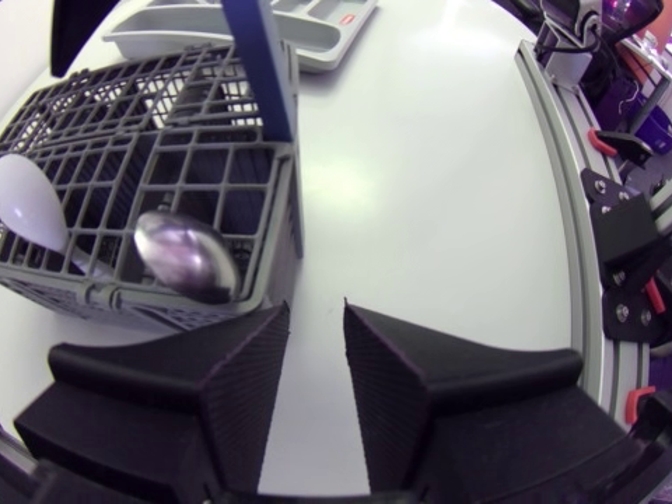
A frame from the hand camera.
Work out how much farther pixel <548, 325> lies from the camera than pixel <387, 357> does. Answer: 146mm
